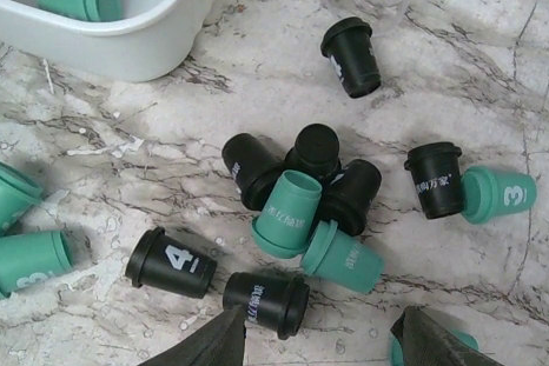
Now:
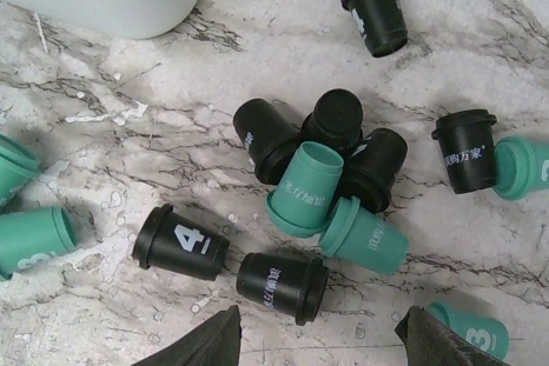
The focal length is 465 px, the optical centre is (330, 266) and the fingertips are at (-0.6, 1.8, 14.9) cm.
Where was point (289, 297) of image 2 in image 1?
[271, 312]
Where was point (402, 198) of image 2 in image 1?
[378, 223]
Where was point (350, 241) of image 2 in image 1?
[328, 260]
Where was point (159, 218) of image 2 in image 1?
[151, 239]
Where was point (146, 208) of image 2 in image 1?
[139, 233]
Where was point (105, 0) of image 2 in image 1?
[108, 48]
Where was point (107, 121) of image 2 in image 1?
[106, 154]
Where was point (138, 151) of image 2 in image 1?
[133, 181]
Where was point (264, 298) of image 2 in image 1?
[248, 313]
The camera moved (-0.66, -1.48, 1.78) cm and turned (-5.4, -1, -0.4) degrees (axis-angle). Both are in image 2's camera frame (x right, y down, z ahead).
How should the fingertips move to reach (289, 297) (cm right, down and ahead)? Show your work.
Same point in image 1: (271, 312)
Lens distortion: small
With the camera's turn undone = (271, 312) rotated by (5.4, 1, 0.4) degrees = (279, 268)
Disparity in y = 268 − 297 = -29 px
Pixels from centre = 268 − 266 = 2 px
Depth = (focal length × move down − pixels from centre × move ahead) / disparity = (465 × (-1.48) − 2 × 1.78) / (-29) = (-688.2 − 3.56) / (-29) = -691.76 / (-29) = 23.9 cm
Right of the camera = (x − centre x) × depth / focal length = (289 − 330) × 23.9 / 465 = -2.1 cm
Down from the camera = (y − centre y) × depth / focal length = (297 − 266) × 23.9 / 465 = 1.6 cm
From the fingertips = (right, down, depth) − fingertips = (-2.1, 1.6, 23.9) − (-0.6, 1.8, 14.9) = (-1.5, -0.2, 9.0) cm
If I closed now, would that point be between the fingertips? no
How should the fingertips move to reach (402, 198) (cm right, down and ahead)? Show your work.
Same point in image 1: (378, 223)
Lens distortion: small
With the camera's turn undone = (378, 223) rotated by (5.4, 1, 0.4) degrees = (387, 179)
Disparity in y = 179 − 198 = -19 px
Pixels from centre = 179 − 266 = -87 px
Depth = (focal length × move down − pixels from centre × move ahead) / disparity = (465 × (-1.48) − (-87) × 1.78) / (-19) = (-688.2 − (-154.86)) / (-19) = -533.34 / (-19) = 28.1 cm
Right of the camera = (x − centre x) × depth / focal length = (402 − 330) × 28.1 / 465 = 4.4 cm
Down from the camera = (y − centre y) × depth / focal length = (198 − 266) × 28.1 / 465 = -4.1 cm
From the fingertips = (right, down, depth) − fingertips = (4.4, -4.1, 28.1) − (-0.6, 1.8, 14.9) = (5.0, -5.9, 13.2) cm
If I closed now, would that point be between the fingertips? no
